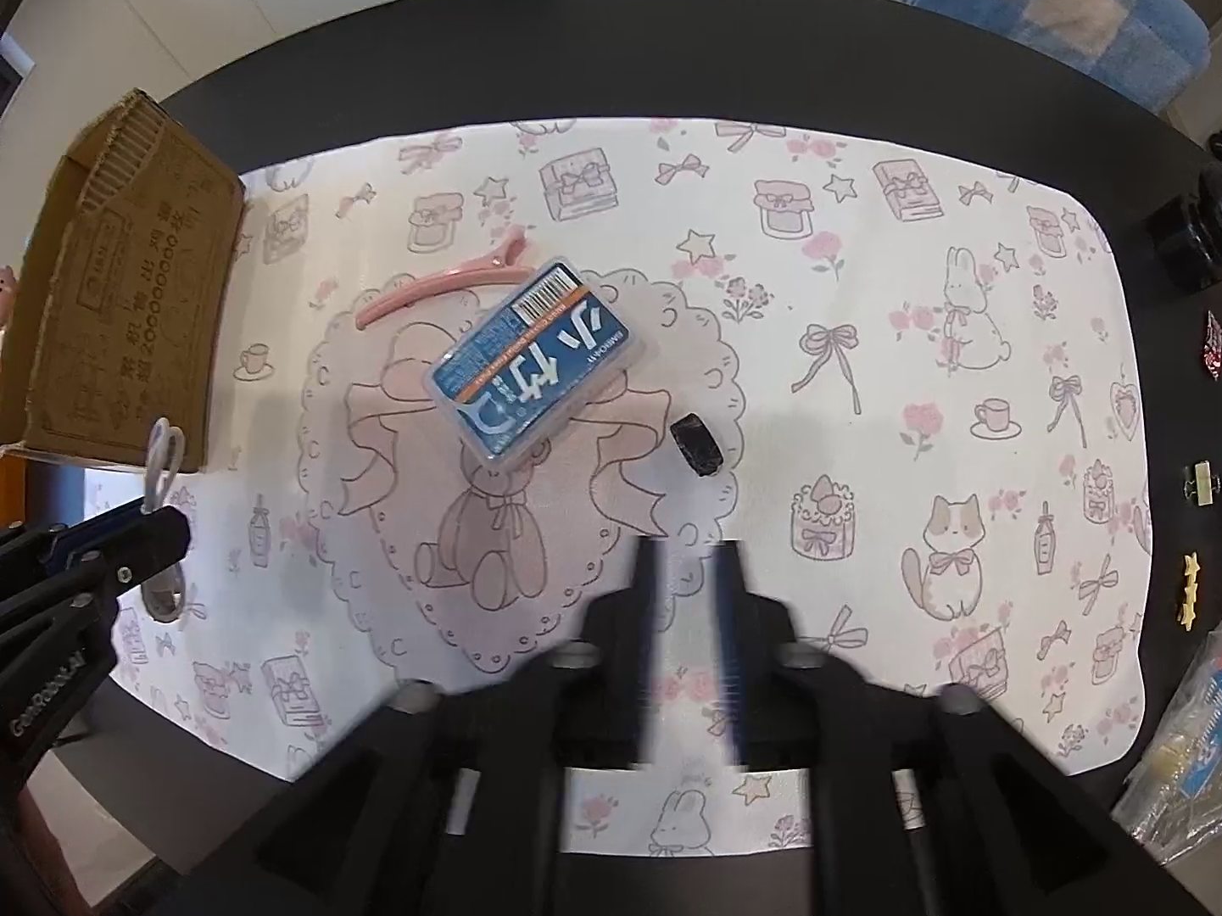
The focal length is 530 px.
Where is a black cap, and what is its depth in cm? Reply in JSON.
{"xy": [698, 444], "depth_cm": 21.7}
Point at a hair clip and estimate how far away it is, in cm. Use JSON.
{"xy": [442, 283], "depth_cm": 22.6}
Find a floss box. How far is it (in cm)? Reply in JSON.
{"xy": [544, 364], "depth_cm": 20.1}
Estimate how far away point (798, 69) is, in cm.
26.9
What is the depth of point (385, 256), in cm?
23.7
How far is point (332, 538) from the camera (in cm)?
21.3
